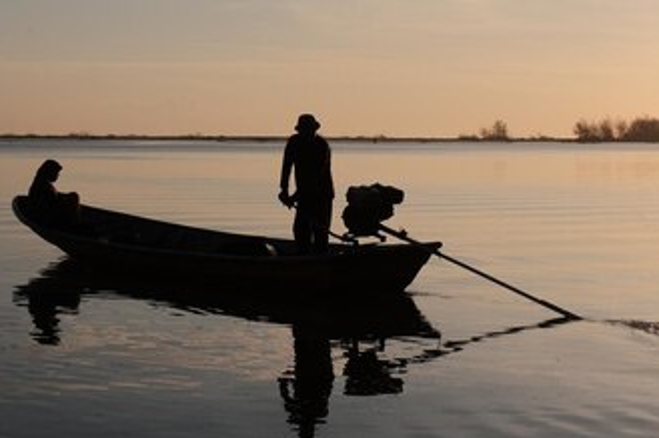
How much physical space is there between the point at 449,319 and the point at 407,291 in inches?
141

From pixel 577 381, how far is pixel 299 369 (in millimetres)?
3481

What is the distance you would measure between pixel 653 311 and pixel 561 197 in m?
36.1

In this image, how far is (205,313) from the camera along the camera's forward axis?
19.3 m

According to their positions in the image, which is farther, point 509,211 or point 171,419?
point 509,211

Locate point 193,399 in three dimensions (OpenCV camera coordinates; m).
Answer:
(-1.50, 1.99, 12.59)

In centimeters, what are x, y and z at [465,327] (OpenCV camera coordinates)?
(219, 174, 1824)

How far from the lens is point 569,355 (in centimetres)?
1561

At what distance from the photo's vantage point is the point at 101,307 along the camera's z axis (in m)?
20.0

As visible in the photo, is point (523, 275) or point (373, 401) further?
point (523, 275)

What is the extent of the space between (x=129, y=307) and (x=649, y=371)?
31.2 feet

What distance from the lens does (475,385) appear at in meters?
13.6

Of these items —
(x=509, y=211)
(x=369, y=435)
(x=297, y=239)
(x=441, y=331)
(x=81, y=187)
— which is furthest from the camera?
(x=81, y=187)

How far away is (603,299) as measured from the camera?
70.3 feet

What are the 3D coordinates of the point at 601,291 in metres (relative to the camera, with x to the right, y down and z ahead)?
(5.42, 1.43, 22.52)

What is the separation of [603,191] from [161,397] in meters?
50.9

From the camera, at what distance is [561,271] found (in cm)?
2592

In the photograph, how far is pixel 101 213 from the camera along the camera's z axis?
1125 inches

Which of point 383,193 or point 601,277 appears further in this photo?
point 601,277

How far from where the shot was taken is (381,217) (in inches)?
781

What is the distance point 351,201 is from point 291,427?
29.2ft

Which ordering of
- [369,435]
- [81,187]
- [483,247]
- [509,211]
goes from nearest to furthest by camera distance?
[369,435]
[483,247]
[509,211]
[81,187]

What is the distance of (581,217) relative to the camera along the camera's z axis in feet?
139
